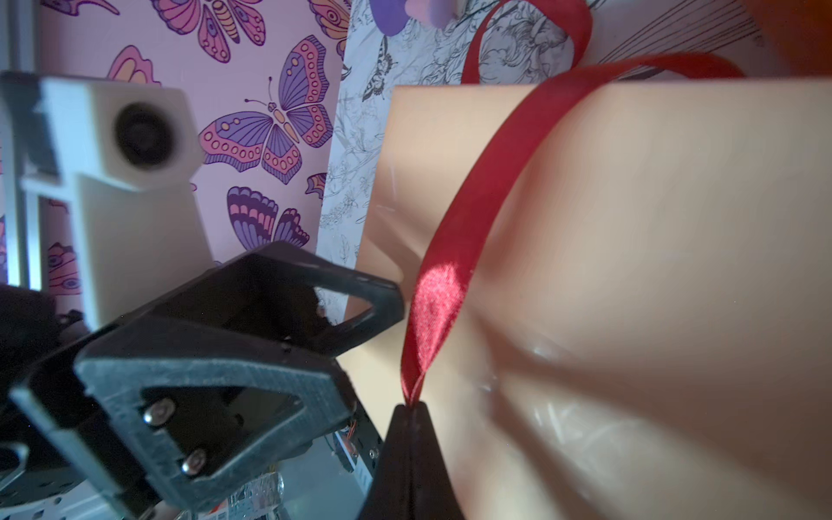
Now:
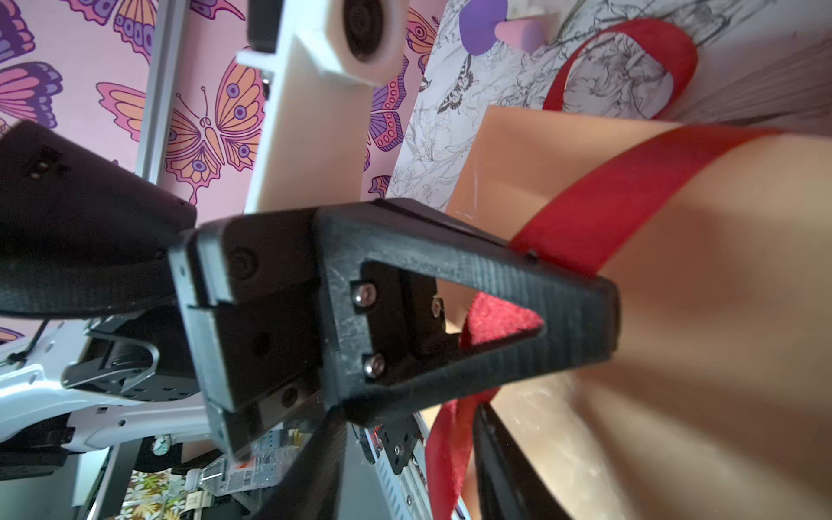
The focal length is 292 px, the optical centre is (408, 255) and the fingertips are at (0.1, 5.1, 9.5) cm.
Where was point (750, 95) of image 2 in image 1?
[640, 51]
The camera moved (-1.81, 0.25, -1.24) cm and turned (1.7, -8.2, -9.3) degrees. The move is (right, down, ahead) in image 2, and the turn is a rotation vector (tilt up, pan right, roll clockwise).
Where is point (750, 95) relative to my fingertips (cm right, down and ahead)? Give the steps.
Same point in image 1: (640, 51)
Lens distortion: small, but non-square pixels can throw off triangulation
Depth by eye ≈ 17.3 cm
Right of the camera ≈ 20.3 cm
Down from the camera ≈ -8.8 cm
Offset = (right, down, depth) - fingertips = (20.3, -8.8, 17.3) - (0.1, 5.1, 9.5) = (20.2, -13.9, 7.8) cm
Between the fingers? no
